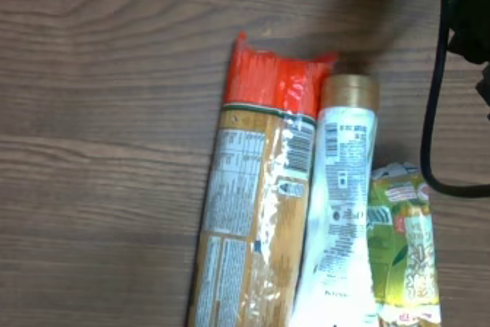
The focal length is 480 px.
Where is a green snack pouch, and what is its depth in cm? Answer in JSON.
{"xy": [403, 251], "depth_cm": 37.4}
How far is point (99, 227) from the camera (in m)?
0.38
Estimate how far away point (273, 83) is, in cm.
36.4
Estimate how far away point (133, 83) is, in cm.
38.2
